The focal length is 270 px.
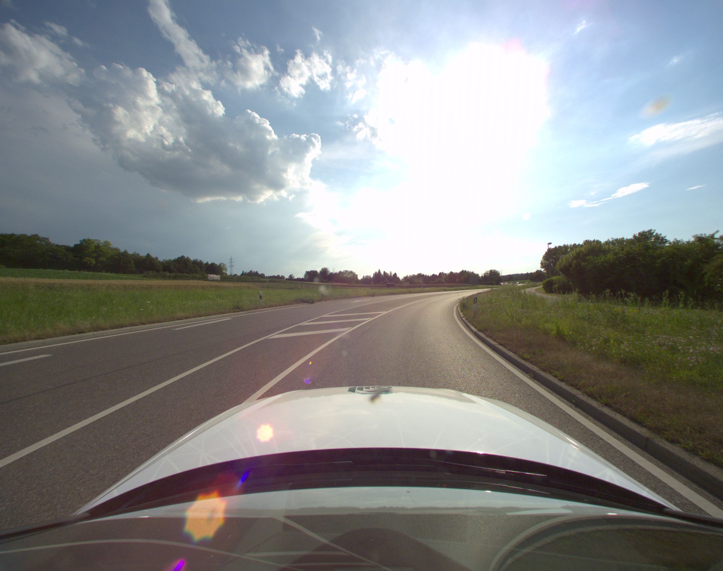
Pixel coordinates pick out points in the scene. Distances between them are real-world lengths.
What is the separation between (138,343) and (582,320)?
11.5m

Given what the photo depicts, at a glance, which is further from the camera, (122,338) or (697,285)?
(697,285)

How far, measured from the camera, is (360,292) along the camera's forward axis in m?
38.7

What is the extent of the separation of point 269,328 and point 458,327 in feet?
22.4

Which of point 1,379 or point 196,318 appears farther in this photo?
point 196,318

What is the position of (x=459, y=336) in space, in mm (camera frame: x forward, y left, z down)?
(8185, -2810, 1586)

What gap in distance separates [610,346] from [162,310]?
50.9 ft

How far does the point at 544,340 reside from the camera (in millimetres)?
5623

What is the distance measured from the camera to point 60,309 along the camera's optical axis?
9.45 metres

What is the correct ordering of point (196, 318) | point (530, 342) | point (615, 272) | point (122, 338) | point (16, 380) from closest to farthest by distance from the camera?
point (16, 380), point (530, 342), point (122, 338), point (196, 318), point (615, 272)

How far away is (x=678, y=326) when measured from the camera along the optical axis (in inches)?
239

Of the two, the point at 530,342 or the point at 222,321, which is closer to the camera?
the point at 530,342

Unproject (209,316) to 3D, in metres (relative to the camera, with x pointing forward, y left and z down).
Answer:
(12.02, 6.98, 1.44)

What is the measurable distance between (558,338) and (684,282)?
1263cm

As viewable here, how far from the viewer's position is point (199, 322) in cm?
1099

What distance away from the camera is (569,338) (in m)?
5.70

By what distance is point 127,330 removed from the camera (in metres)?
8.53

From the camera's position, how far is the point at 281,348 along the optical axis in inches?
257

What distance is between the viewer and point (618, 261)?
16182mm

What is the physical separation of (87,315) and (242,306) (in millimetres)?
5886

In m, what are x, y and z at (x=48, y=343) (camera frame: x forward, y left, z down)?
(6.70, 7.87, 1.45)

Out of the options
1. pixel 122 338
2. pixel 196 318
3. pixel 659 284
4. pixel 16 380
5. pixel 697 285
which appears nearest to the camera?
pixel 16 380

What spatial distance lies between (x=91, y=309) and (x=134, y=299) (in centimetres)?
255
